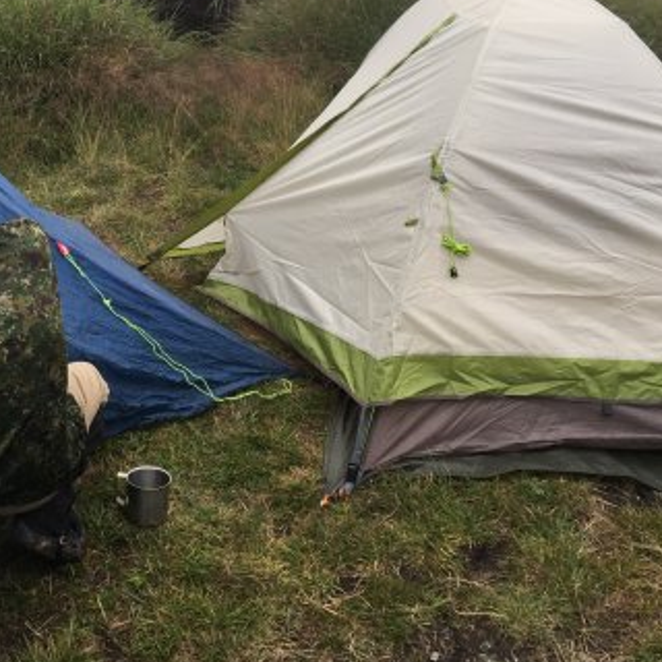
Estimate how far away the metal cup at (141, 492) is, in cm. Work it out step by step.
Edges: (145, 464), (145, 528)
Actual span ≈ 19.1 cm
Span in pixels = 528 - 464 = 64 px
Focal length ≈ 910 px
Distance from the camera = focal length * actual span / span in pixels = 910 * 19.1 / 64 = 271.6 cm
